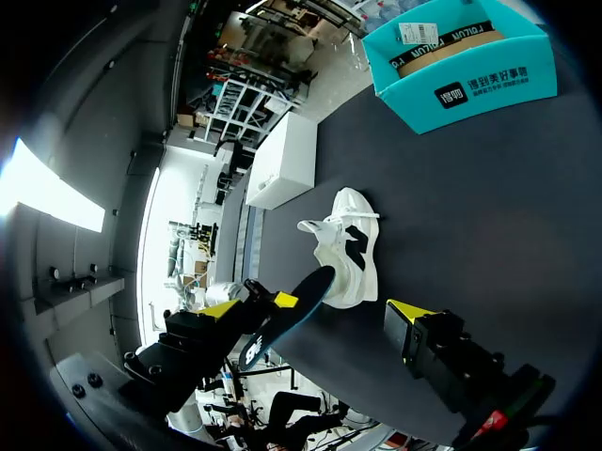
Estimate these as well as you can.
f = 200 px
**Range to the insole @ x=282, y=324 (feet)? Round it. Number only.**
1

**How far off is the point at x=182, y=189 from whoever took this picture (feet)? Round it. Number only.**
13

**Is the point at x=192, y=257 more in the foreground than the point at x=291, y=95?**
No.

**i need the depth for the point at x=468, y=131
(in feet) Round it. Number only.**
1

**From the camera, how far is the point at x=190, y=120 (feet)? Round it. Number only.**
11

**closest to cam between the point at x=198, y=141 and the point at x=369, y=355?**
point at x=369, y=355

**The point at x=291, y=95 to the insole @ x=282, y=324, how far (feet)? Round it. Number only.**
12

